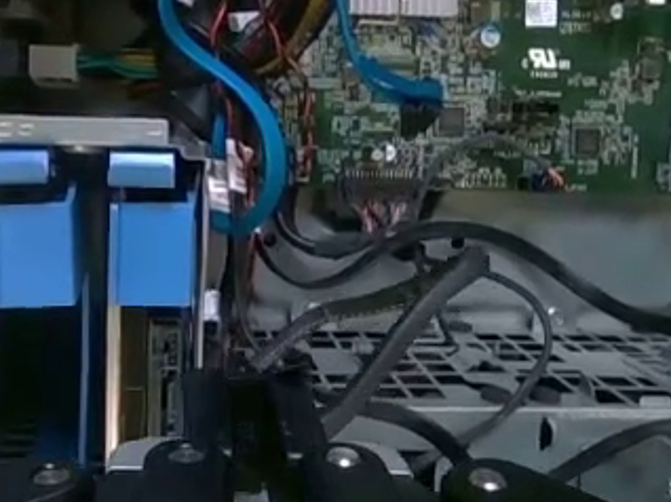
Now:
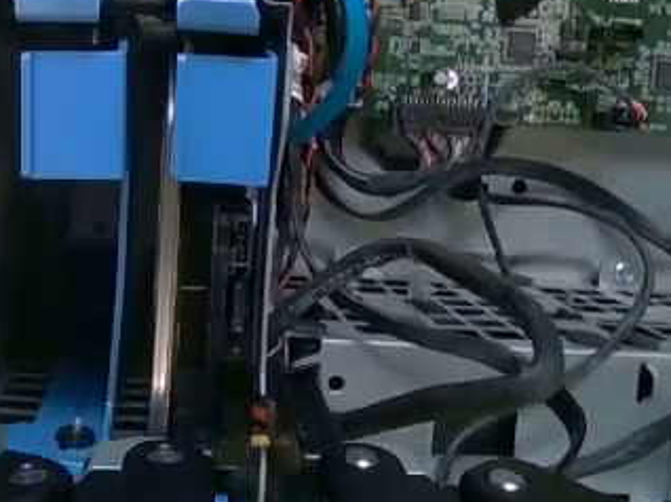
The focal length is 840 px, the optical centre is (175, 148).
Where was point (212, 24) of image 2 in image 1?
[137, 182]
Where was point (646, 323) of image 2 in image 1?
[559, 373]
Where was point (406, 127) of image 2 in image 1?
[349, 197]
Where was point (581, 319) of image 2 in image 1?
[501, 371]
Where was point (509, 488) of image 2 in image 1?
on the gripper
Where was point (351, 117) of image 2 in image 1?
[301, 189]
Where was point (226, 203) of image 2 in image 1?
[159, 318]
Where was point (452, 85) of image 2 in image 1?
[390, 157]
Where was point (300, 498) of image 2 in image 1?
on the gripper
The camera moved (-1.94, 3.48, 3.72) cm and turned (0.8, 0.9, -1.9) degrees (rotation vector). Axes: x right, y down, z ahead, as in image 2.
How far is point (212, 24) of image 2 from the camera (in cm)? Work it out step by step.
Same point in image 1: (137, 182)
Lens distortion: small
Corrected for the turn = (137, 182) rotated by (-0.8, -0.9, 1.9) degrees = (122, 192)
Shift in y = 192 - 24 = 168 px
Pixels from centre = 192 - 148 = 44 px
Depth = (focal length * move down - pixels from centre * move ahead) / shift = (840 * 3.48 - 44 * 3.72) / 168 = (2923.2 - 163.68) / 168 = 2759.52 / 168 = 16.4 cm
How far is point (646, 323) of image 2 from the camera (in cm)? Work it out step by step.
Same point in image 1: (559, 373)
Lens distortion: small
Corrected for the turn = (559, 373) rotated by (-0.8, -0.9, 1.9) degrees = (537, 396)
Shift in x = 537 - 646 = -109 px
Pixels from centre = 537 - 175 = 362 px
Depth = (focal length * move right - pixels from centre * move ahead) / shift = (840 * (-1.94) - 362 * 3.72) / (-109) = (-1629.6 - 1346.64) / (-109) = -2976.24 / (-109) = 27.3 cm
